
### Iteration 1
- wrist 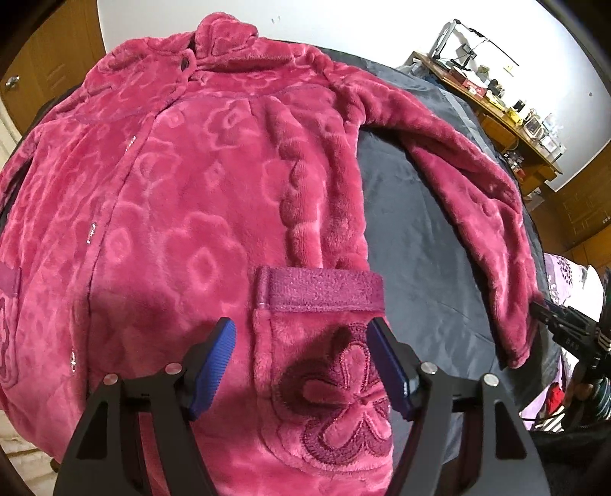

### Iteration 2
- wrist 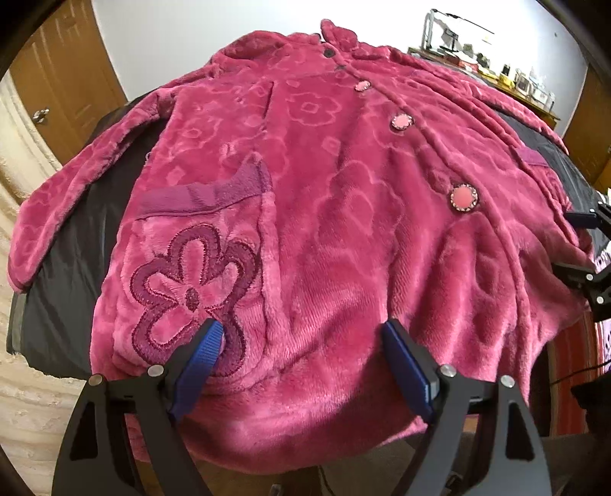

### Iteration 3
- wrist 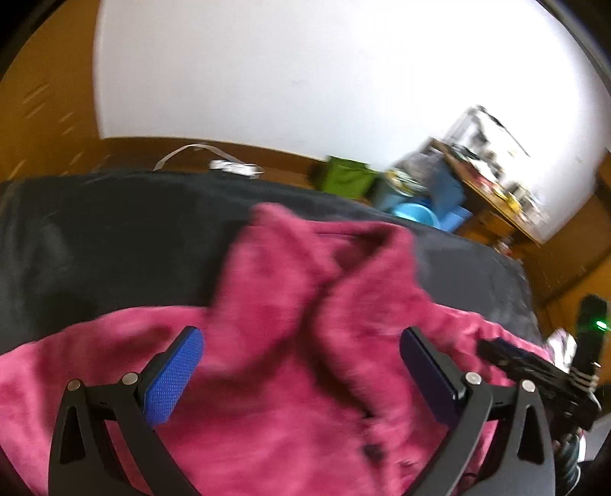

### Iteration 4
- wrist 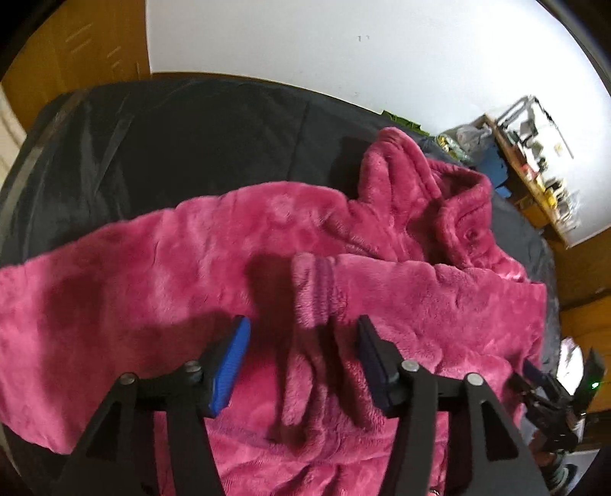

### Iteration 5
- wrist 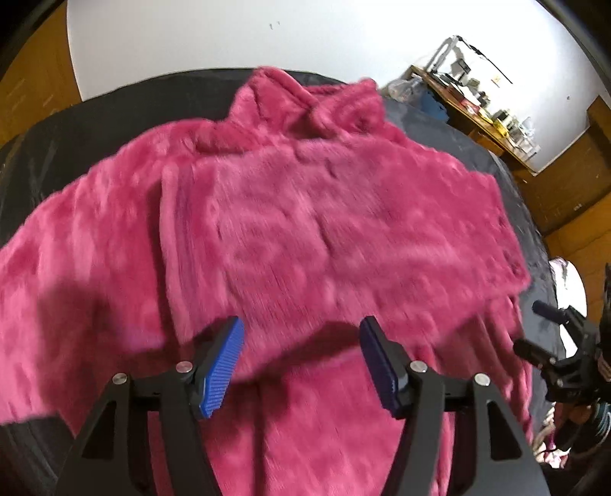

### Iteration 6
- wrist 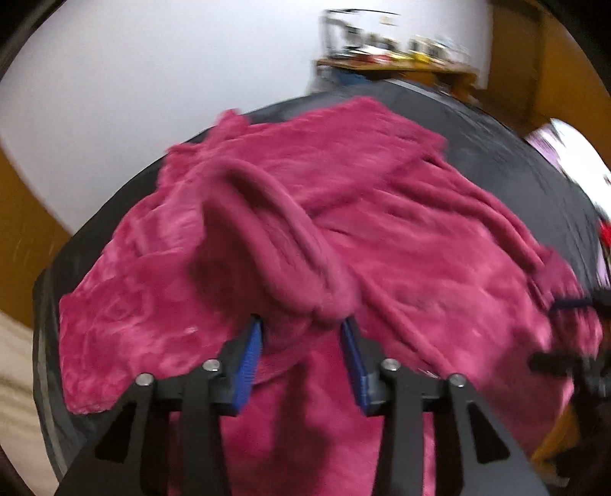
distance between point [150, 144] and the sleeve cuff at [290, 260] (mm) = 1591
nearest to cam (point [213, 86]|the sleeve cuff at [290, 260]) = sleeve cuff at [290, 260]
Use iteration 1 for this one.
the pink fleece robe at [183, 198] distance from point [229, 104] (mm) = 137
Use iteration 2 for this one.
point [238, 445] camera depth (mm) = 85
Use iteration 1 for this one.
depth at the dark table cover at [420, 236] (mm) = 217
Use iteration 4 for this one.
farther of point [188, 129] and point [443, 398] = point [188, 129]
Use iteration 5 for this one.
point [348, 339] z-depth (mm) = 125
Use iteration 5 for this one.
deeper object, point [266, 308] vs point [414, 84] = point [414, 84]
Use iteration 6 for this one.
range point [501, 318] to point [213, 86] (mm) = 1635
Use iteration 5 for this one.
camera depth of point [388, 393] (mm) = 72
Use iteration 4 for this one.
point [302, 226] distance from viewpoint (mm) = 156
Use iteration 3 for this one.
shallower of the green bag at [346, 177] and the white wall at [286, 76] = white wall
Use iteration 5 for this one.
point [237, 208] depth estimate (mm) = 137
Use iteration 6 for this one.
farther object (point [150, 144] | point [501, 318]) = point [150, 144]
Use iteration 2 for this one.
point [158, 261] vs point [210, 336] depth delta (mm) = 35
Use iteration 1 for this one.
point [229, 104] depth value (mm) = 211
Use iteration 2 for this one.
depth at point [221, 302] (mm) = 117
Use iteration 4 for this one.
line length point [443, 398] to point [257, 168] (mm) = 204
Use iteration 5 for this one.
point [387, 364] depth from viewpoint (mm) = 80
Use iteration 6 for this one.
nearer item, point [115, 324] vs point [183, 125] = point [115, 324]
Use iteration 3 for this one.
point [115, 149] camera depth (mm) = 1093
